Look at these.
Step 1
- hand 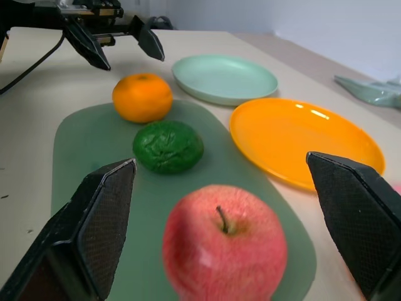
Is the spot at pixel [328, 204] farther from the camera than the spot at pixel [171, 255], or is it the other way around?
spot at pixel [171, 255]
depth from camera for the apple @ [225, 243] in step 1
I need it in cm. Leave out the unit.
13.0
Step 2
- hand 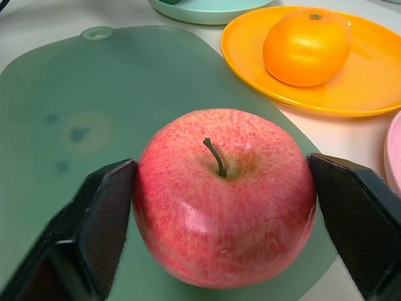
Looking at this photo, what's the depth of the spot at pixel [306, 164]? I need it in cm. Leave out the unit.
9.5
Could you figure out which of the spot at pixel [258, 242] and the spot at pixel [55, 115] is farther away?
spot at pixel [55, 115]
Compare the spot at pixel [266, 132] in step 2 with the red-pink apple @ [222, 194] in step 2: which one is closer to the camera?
red-pink apple @ [222, 194] in step 2
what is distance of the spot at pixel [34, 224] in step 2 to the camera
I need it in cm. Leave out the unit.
14.7
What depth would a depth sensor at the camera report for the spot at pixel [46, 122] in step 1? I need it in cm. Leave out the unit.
31.1
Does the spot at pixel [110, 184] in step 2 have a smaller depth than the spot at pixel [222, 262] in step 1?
Yes
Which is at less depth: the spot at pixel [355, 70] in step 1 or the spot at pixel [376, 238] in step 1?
spot at pixel [376, 238] in step 1
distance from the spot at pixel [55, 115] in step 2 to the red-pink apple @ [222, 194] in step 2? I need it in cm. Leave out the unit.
18.7
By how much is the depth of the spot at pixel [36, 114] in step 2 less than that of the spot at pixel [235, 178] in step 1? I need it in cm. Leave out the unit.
6.0
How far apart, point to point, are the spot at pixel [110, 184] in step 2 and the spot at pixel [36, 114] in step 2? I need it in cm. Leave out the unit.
18.1
